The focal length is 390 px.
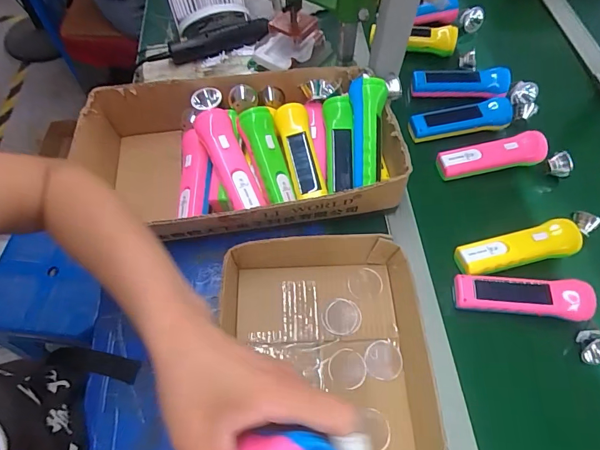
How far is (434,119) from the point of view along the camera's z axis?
0.624 metres

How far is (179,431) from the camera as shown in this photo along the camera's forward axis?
216mm

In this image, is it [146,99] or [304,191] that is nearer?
[304,191]

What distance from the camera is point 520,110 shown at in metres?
0.644

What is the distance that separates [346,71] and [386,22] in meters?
0.091

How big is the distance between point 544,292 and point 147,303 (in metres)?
0.459

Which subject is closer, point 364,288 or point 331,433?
point 331,433

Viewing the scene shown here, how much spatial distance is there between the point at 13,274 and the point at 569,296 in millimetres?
1016

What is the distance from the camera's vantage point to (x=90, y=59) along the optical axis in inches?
46.70

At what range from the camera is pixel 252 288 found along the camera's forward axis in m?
0.505

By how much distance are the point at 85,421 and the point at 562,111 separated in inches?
39.24

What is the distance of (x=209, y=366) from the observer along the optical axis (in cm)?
23.7

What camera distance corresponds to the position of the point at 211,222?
0.485 metres

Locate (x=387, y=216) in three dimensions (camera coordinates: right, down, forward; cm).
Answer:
(12.8, -1.3, 57.1)

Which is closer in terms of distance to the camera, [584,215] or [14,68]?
[584,215]

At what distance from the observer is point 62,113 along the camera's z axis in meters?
1.698

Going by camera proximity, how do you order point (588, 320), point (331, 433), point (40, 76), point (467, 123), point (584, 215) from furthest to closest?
point (40, 76), point (467, 123), point (584, 215), point (588, 320), point (331, 433)

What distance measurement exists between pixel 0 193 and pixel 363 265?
39.8 cm

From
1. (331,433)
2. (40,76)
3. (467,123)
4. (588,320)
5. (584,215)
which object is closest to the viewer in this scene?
(331,433)

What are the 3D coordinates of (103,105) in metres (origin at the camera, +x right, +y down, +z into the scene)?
(-0.294, -0.178, 0.582)

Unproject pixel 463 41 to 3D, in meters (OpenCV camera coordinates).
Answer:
(0.338, -0.381, 0.810)

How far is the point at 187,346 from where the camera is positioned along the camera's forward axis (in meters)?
0.251

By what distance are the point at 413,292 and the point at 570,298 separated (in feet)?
0.620
